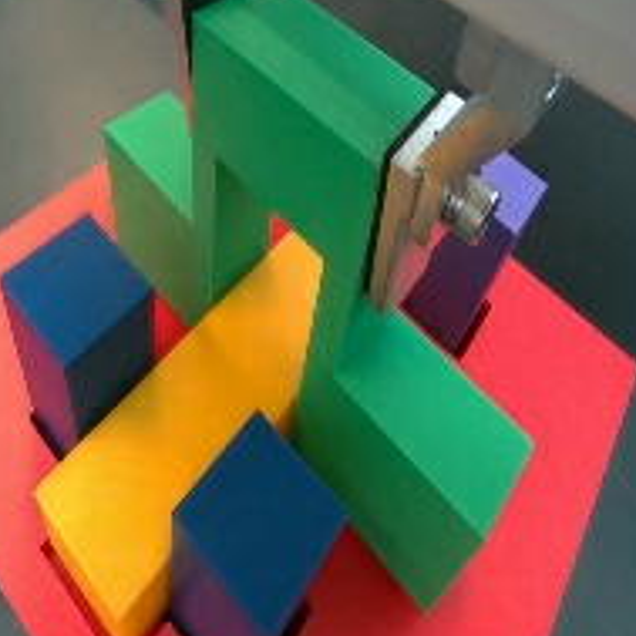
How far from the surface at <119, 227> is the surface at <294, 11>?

Close to 4.4 inches.

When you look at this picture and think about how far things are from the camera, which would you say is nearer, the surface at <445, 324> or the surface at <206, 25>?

Closer: the surface at <206, 25>

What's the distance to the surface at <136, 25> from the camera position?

The depth is 14.9 inches.

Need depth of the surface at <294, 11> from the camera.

The depth is 5.4 inches.

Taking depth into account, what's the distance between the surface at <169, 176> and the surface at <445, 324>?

roughly 4.8 inches

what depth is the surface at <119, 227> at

The depth is 8.3 inches.

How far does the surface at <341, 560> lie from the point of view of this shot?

It's about 7.0 inches away.

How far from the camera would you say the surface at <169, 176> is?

The camera is 7.0 inches from the surface at <169, 176>.

